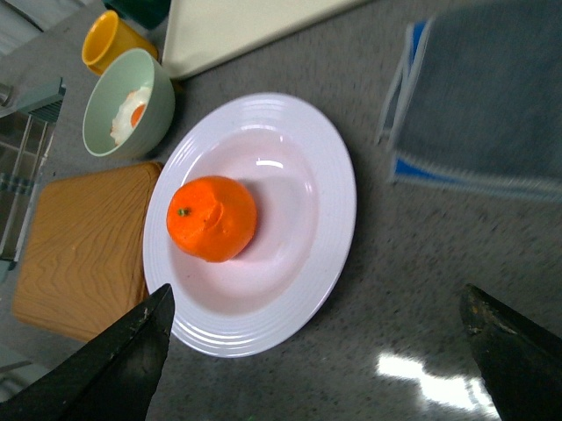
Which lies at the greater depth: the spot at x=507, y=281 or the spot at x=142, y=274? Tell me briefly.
The spot at x=142, y=274 is the more distant one.
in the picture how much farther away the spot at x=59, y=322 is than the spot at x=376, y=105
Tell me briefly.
150 mm.
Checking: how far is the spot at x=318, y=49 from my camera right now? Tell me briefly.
331 mm from the camera.
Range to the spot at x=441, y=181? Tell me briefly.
That's 234 mm.
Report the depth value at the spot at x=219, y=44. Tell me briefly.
Maybe 411 mm.
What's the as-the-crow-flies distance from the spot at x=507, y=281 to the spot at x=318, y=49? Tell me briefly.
I get 254 mm.
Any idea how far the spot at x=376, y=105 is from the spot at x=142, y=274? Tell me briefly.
Straight line: 279 mm.
